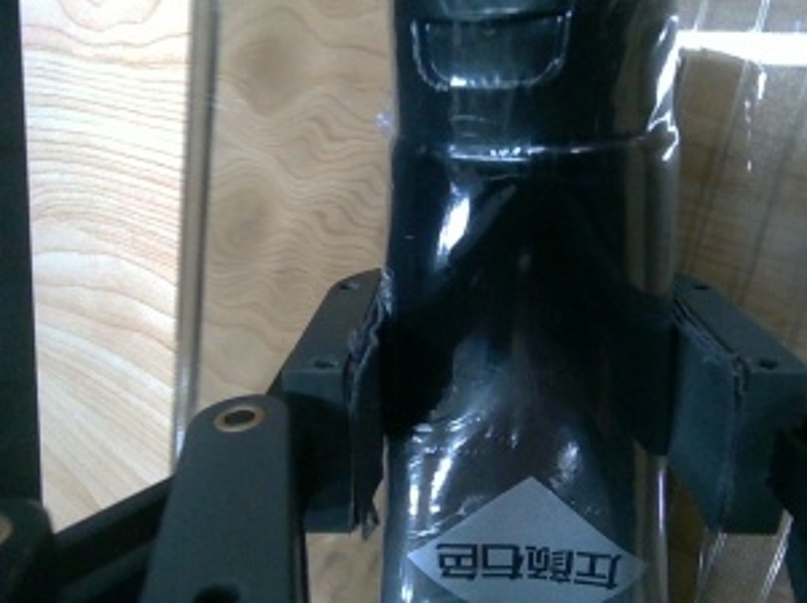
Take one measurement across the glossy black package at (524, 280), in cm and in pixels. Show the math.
Actual size ≈ 3.9 cm
Opposite edges: (386, 277), (667, 285)
Size in pixels = √((667 − 386)² + (285 − 277)²) = 281 px
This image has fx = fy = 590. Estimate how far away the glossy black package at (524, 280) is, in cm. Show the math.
Distance from the camera = focal length × actual size / size in pixels = 590 × 3.9 / 281 = 8.2 cm
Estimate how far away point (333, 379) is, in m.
0.070
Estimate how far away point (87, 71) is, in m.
0.229
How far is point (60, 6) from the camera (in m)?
0.232
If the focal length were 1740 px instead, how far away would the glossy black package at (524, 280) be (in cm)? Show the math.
Distance from the camera = focal length × actual size / size in pixels = 1740 × 3.9 / 281 = 24.1 cm
